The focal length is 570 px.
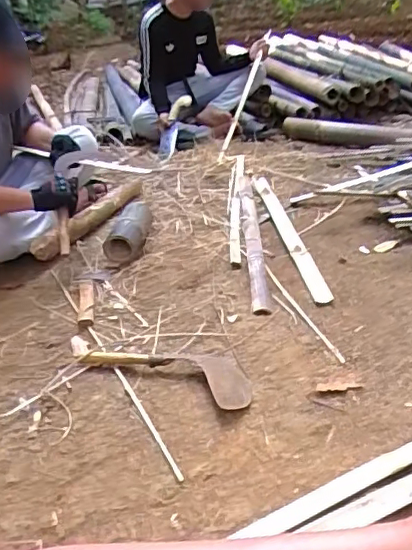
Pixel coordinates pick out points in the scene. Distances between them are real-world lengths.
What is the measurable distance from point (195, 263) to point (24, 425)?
0.691m

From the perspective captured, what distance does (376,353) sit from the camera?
1.203 m

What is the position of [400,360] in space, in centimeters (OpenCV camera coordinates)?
(39.9, 17.5, 116.3)

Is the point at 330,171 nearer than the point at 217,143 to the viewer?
Yes

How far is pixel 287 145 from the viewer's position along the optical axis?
2524 mm

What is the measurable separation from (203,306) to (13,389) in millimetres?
476

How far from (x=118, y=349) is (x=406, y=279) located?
746 millimetres

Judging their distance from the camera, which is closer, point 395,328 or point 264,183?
point 395,328

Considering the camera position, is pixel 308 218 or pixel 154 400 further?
pixel 308 218

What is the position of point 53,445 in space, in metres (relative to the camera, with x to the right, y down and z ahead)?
(-0.278, 0.311, 1.042)

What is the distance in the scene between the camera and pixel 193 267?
1595 mm

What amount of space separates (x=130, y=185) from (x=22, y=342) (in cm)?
92.5

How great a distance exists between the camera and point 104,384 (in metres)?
1.177

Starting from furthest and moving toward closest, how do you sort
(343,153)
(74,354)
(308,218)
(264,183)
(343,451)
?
1. (343,153)
2. (264,183)
3. (308,218)
4. (74,354)
5. (343,451)

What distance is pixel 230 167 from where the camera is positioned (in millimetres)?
2237

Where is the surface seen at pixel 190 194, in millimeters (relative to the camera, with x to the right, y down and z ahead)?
(-57, -297, 2082)

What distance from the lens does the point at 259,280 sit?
4.858 ft

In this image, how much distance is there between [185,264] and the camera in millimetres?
1607

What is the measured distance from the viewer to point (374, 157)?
2.184 meters

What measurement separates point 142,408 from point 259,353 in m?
0.280

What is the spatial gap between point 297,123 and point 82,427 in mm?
2019

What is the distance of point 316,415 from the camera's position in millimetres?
1044

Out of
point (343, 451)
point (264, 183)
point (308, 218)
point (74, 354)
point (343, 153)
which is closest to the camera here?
point (343, 451)
